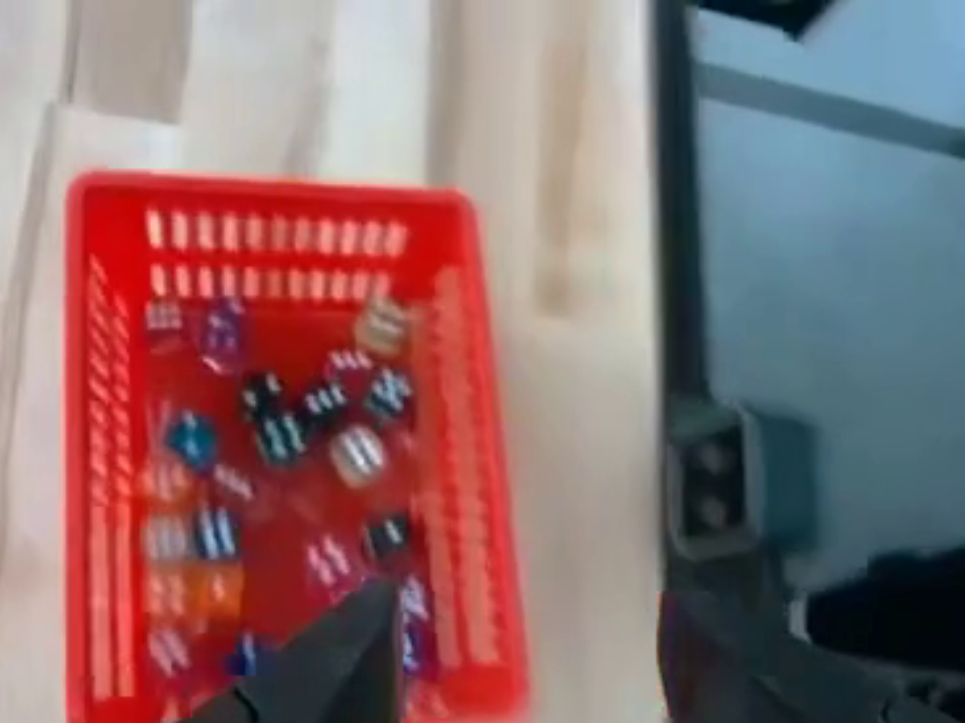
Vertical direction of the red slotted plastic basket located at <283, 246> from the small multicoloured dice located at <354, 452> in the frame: up
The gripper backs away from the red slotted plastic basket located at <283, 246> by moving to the right.
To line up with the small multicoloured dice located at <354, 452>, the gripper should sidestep left.
